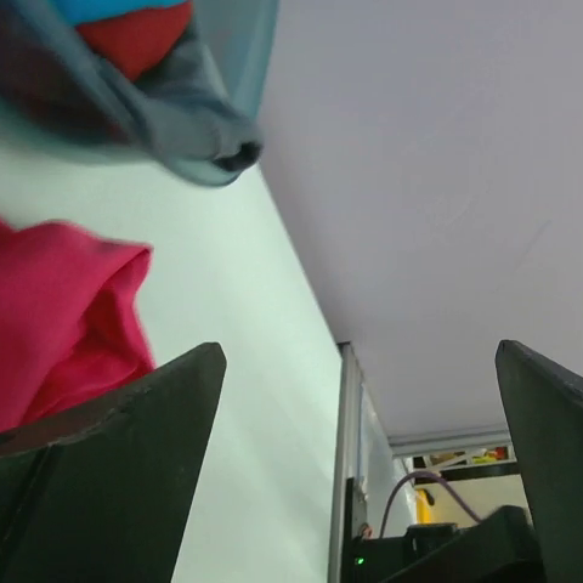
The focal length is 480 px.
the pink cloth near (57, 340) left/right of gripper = left
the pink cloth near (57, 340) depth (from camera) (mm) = 172
